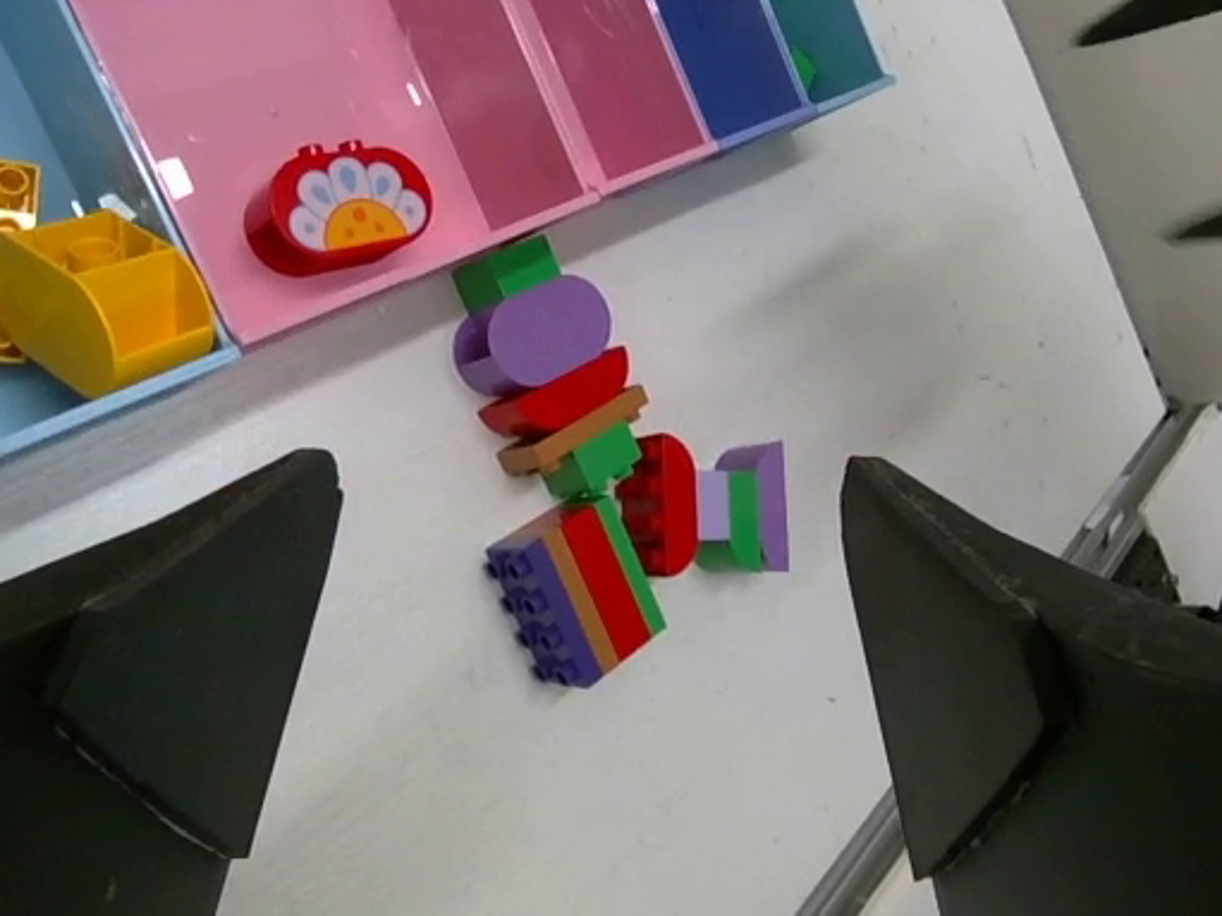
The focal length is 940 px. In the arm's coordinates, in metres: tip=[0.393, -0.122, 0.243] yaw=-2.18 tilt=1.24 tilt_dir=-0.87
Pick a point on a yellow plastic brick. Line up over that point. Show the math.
Yellow plastic brick: at (101, 302)
Spot straight below the gripper: (210, 553)
Gap right in the picture ≈ -0.055 m
Gap up in the picture ≈ 0.059 m
Picture right, in the arm's axes = (cos(yaw), sin(yaw)) = (cos(-2.18), sin(-2.18)) = (-0.572, -0.820)
Picture up, in the arm's axes = (-sin(yaw), cos(yaw)) = (0.820, -0.572)
Move = gap right × picture right + gap up × picture up = -0.055 × (-0.572, -0.820) + 0.059 × (0.820, -0.572) = (0.080, 0.011) m
Target = tip + move = (0.393, -0.122) + (0.080, 0.011) = (0.473, -0.111) m
Distance to move = √(0.080² + 0.011²) = 0.081 m
Lined up before the move (within 0.02 m)? 0.081 ≥ 0.02, so no
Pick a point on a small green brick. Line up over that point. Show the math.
Small green brick: at (517, 266)
Spot straight below the gripper: (210, 553)
Gap right in the picture ≈ 0.100 m
Gap up in the picture ≈ 0.121 m
Picture right, in the arm's axes = (cos(yaw), sin(yaw)) = (cos(-2.18), sin(-2.18)) = (-0.572, -0.820)
Picture up, in the arm's axes = (-sin(yaw), cos(yaw)) = (0.820, -0.572)
Move = gap right × picture right + gap up × picture up = 0.100 × (-0.572, -0.820) + 0.121 × (0.820, -0.572) = (0.042, -0.151) m
Target = tip + move = (0.393, -0.122) + (0.042, -0.151) = (0.435, -0.273) m
Distance to move = √(0.042² + (-0.151)²) = 0.157 m
Lined up before the move (within 0.02 m)? 0.157 ≥ 0.02, so no
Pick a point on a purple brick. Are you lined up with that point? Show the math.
Purple brick: at (756, 458)
Spot straight below the gripper: (210, 553)
Gap right in the picture ≈ 0.243 m
Gap up in the picture ≈ 0.057 m
Picture right, in the arm's axes = (cos(yaw), sin(yaw)) = (cos(-2.18), sin(-2.18)) = (-0.572, -0.820)
Picture up, in the arm's axes = (-sin(yaw), cos(yaw)) = (0.820, -0.572)
Move = gap right × picture right + gap up × picture up = 0.243 × (-0.572, -0.820) + 0.057 × (0.820, -0.572) = (-0.092, -0.232) m
Target = tip + move = (0.393, -0.122) + (-0.092, -0.232) = (0.301, -0.354) m
Distance to move = √((-0.092)² + (-0.232)²) = 0.250 m
Lined up (within 0.02 m)? 0.250 ≥ 0.02, so no
